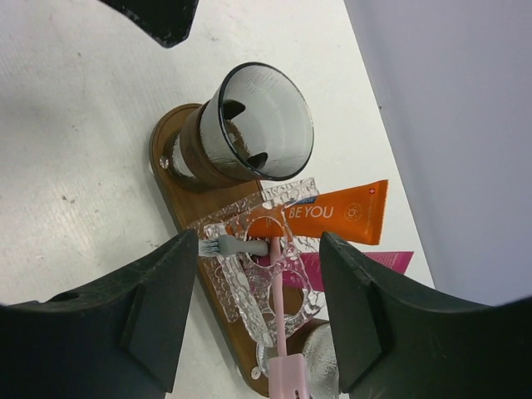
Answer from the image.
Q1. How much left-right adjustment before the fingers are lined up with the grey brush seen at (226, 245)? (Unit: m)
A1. 0.015 metres left.

